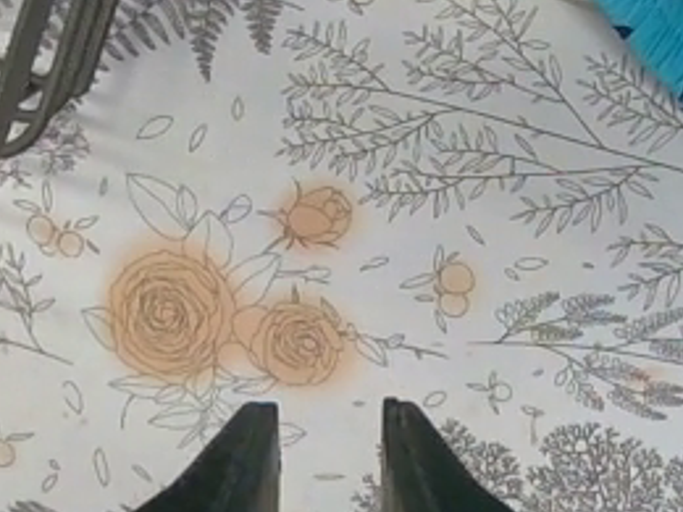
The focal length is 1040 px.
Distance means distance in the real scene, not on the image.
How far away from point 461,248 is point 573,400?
0.056 metres

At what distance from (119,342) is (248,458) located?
0.208 m

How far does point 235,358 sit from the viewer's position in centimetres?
31.9

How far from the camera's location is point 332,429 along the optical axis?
31.8cm

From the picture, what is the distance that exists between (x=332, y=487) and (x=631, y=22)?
0.163 meters

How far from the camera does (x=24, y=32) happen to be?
0.197m

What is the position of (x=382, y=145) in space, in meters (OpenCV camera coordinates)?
(0.012, -0.032, 0.301)

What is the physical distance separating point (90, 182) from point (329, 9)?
90 mm

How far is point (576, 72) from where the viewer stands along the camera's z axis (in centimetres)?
28.9

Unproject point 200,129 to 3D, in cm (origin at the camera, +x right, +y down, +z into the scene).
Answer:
(-4.2, -3.7, 30.8)

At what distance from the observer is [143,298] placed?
1.051ft

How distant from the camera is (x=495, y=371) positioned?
12.08 inches

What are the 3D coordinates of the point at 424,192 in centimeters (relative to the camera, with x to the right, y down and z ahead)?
(2.4, -1.8, 30.1)

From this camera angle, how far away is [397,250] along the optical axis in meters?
0.305

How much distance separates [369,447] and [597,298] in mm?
83

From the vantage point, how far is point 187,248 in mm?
315

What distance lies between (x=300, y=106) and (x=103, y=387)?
11.0 cm

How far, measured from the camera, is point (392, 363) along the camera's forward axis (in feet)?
1.021
